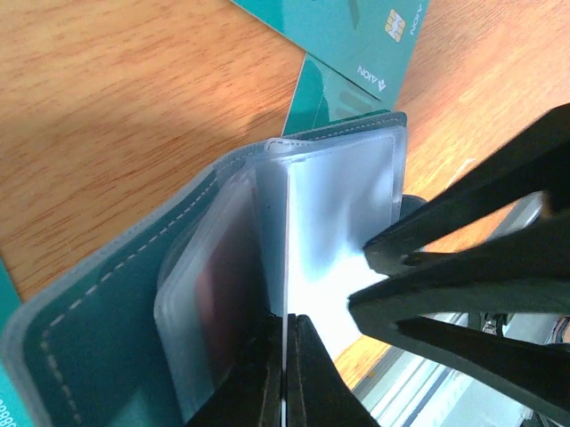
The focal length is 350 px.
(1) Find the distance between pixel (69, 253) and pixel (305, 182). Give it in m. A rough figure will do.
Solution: They're about 0.07 metres apart.
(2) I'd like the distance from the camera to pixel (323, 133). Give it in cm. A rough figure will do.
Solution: I'd estimate 12 centimetres.
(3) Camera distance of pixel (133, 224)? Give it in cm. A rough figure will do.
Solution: Roughly 9 centimetres.
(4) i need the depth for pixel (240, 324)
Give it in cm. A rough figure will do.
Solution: It's 10 centimetres away.
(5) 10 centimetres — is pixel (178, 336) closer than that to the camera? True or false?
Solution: true
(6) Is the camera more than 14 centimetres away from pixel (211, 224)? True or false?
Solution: false
